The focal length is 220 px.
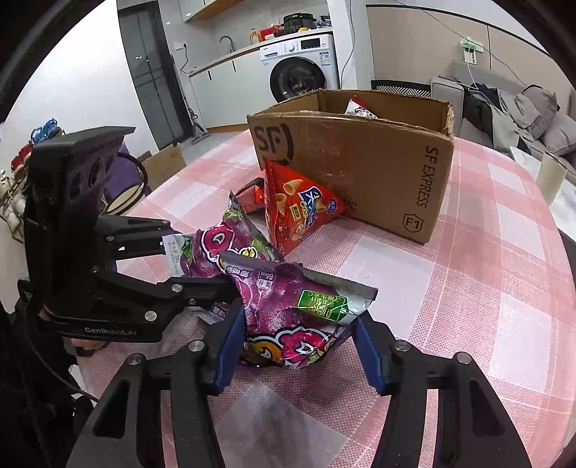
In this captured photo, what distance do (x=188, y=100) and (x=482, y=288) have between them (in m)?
3.447

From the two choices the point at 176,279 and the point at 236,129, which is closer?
the point at 176,279

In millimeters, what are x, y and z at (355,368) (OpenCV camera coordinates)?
(41, 83, 135)

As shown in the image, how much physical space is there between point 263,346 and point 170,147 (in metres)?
1.843

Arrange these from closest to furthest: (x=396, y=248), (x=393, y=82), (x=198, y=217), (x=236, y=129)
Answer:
(x=396, y=248)
(x=198, y=217)
(x=393, y=82)
(x=236, y=129)

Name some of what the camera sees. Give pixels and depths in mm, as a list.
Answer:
- open SF cardboard box (360, 161): 177 mm
- red triangular snack bag (298, 209): 194 mm

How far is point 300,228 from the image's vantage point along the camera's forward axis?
205 mm

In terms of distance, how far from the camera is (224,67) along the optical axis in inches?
70.97

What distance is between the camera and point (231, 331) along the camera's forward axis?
0.088 metres

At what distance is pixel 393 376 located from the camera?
0.065 m

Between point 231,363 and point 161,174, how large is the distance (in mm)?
1820

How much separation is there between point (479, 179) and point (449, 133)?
0.801 ft

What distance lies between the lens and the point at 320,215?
0.701 feet

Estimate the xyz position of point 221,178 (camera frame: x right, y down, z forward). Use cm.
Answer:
(-13.3, -12.5, 36.0)

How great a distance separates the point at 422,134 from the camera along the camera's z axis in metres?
0.124

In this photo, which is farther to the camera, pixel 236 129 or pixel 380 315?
pixel 236 129

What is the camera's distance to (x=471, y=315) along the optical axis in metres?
0.138

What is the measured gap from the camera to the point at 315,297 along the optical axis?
109 mm
